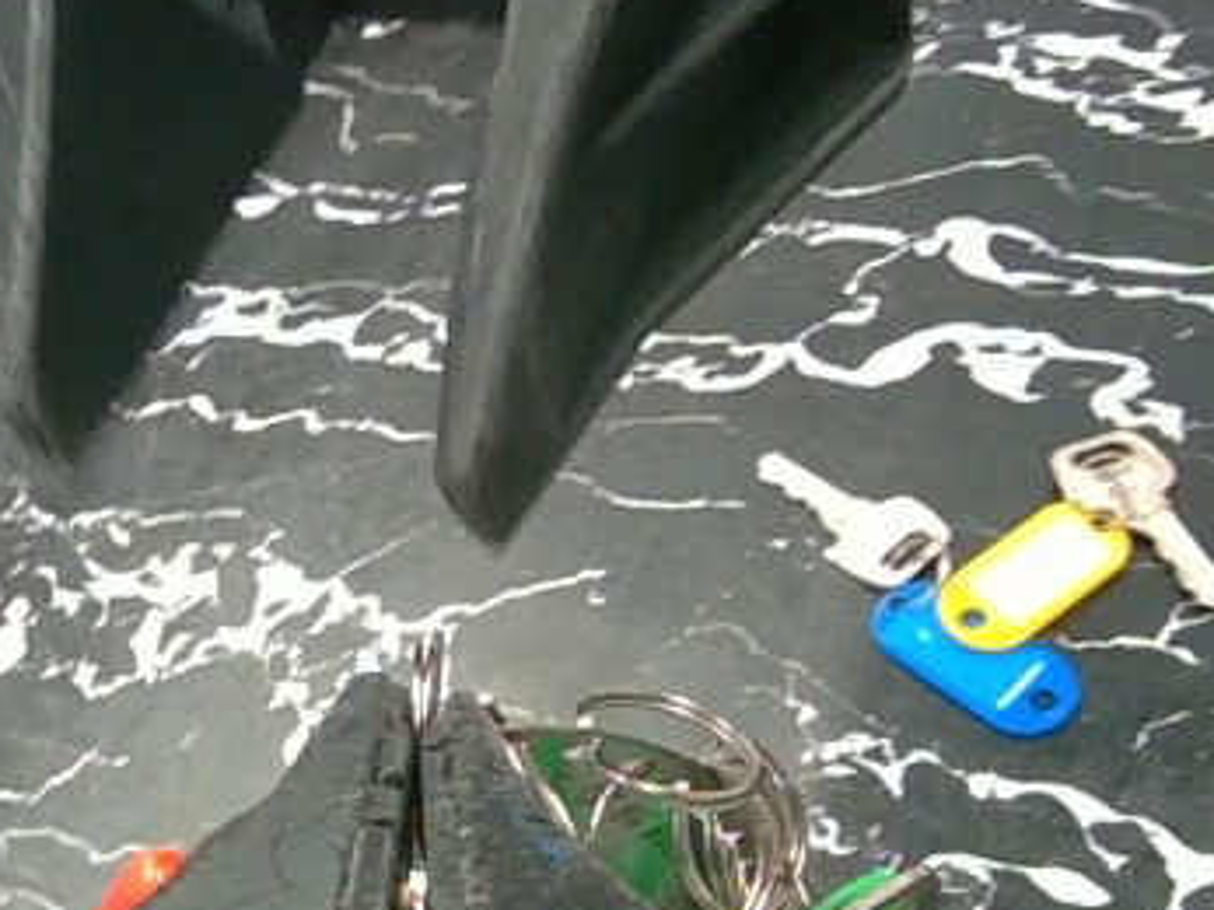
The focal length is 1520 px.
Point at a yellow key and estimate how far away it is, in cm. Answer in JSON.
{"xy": [1016, 586], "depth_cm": 33.9}
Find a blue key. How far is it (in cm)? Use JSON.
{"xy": [1016, 687], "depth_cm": 32.6}
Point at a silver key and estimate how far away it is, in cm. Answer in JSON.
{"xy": [1110, 470], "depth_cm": 35.2}
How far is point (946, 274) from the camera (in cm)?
40.9
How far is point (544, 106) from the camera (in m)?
0.129
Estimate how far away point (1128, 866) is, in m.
0.299
